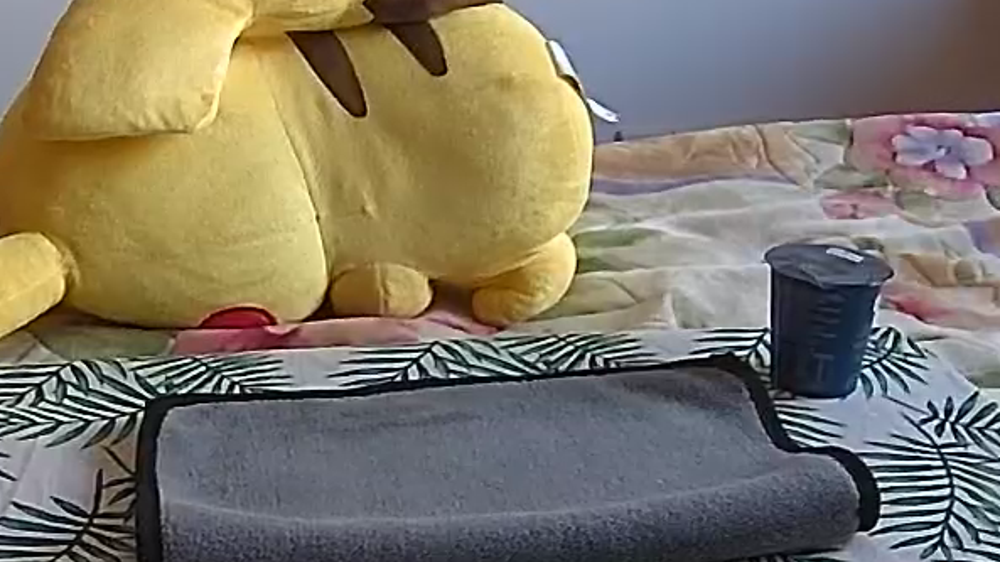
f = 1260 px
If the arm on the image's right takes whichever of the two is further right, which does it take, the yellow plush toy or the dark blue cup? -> the dark blue cup
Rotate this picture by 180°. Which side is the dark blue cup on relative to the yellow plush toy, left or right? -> left
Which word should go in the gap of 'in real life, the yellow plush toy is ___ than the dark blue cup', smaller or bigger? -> bigger
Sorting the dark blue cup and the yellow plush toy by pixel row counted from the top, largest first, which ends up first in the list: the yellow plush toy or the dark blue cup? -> the dark blue cup
